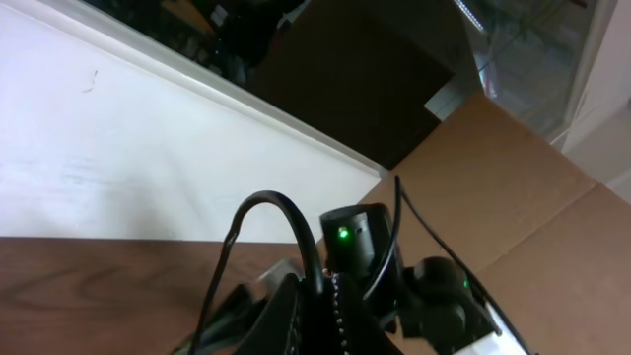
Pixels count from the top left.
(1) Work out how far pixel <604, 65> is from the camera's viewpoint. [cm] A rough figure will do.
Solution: Roughly 91 cm from the viewpoint.
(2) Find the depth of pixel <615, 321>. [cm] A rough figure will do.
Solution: Roughly 67 cm from the viewpoint.
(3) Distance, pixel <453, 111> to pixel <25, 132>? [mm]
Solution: Straight line: 1000 mm.
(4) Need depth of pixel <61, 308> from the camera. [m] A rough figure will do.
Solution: It's about 0.48 m away.
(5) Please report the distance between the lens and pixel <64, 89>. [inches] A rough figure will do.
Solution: Estimated at 15 in.
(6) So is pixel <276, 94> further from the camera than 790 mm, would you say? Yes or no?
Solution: yes
